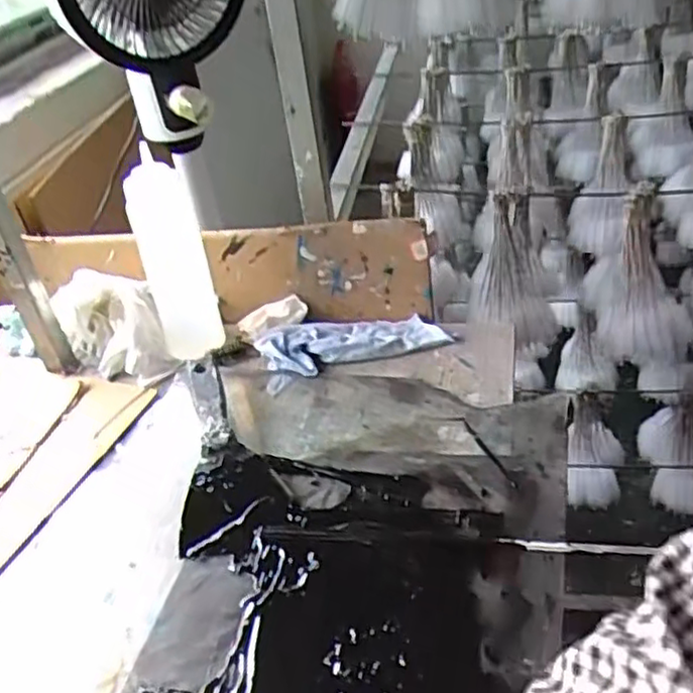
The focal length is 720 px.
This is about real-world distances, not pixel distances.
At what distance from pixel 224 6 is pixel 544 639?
73.7 centimetres

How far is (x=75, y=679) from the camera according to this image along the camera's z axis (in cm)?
48.0

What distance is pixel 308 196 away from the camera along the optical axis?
80.7cm

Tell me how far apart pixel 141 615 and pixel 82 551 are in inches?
3.59

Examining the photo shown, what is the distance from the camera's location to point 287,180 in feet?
2.886

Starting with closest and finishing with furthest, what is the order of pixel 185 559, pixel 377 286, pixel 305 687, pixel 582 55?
pixel 305 687 → pixel 185 559 → pixel 377 286 → pixel 582 55

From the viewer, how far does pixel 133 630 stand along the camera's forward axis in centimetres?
50.2

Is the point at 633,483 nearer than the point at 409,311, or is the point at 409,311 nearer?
the point at 409,311

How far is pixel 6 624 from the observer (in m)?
0.520

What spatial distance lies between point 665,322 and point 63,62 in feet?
3.195

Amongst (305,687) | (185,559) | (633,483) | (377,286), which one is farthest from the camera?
(633,483)

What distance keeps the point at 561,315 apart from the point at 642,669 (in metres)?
1.299

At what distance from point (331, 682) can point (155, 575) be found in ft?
0.543

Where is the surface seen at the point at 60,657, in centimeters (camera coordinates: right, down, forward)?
(-19.7, 21.4, 49.5)

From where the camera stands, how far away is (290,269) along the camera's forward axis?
77.2 centimetres

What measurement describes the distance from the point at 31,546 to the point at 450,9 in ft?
1.978

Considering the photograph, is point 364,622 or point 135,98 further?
point 135,98

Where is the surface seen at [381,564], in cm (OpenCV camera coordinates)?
(2.5, 15.4, 50.9)

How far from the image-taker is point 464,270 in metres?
1.835

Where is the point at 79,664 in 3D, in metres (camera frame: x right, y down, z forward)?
(-0.182, 0.216, 0.489)

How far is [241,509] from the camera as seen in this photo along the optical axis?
570 millimetres

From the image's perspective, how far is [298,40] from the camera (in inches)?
27.14
